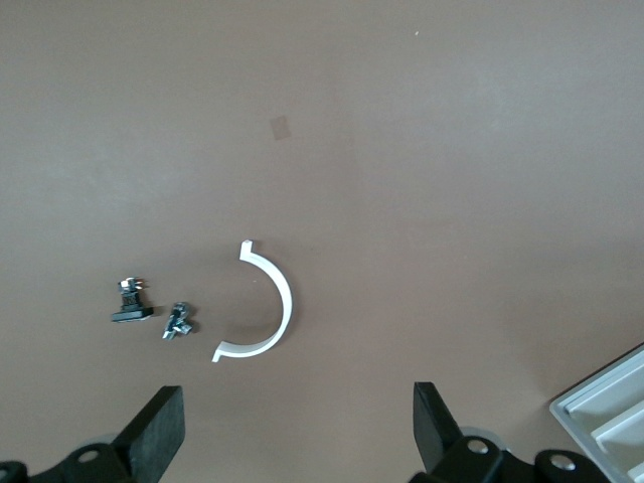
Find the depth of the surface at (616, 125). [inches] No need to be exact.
I'd estimate 20 in.
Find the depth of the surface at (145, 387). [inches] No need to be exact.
I'd estimate 25 in.
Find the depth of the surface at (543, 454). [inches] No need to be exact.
I'd estimate 4 in.
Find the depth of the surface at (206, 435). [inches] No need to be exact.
I'd estimate 25 in.
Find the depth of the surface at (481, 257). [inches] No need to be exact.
I'd estimate 21 in.
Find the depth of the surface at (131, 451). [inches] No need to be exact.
I'd estimate 4 in.
